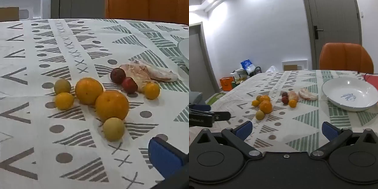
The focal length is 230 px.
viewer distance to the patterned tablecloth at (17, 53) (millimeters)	425
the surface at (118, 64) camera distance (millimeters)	418
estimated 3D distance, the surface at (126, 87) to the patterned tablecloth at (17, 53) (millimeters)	229
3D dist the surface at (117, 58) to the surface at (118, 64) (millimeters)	22
